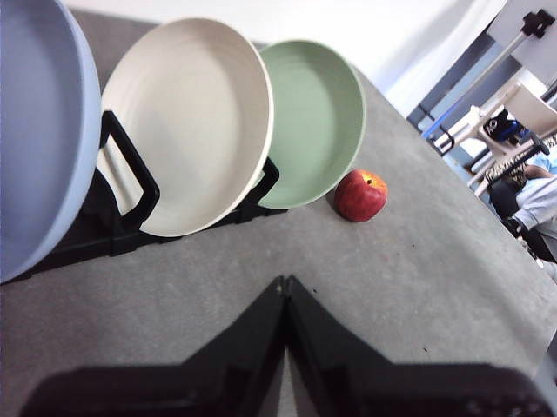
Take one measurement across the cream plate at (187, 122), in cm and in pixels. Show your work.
Actual size ≈ 19.8 cm
Opposite edges: (178, 235), (195, 18)
Apparent size = sqrt((195 - 178)^2 + (235 - 18)^2) = 218 px
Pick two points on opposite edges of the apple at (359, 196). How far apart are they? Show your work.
Actual size ≈ 7.9 cm
Opposite edges: (340, 216), (379, 177)
Apparent size = sqrt((379 - 340)^2 + (216 - 177)^2) = 55 px
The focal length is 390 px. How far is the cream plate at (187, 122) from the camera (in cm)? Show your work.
Distance from the camera = focal length * actual size / apparent size = 390 * 19.8 / 218 = 35.4 cm
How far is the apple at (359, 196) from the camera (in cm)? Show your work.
Distance from the camera = focal length * actual size / apparent size = 390 * 7.9 / 55 = 56.0 cm
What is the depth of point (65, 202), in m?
0.211
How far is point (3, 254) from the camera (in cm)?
25.7
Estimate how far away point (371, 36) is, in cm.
106.0
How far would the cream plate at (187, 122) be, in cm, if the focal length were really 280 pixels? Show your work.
Distance from the camera = focal length * actual size / apparent size = 280 * 19.8 / 218 = 25.4 cm
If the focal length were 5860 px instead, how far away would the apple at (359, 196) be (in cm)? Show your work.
Distance from the camera = focal length * actual size / apparent size = 5860 * 7.9 / 55 = 841.7 cm
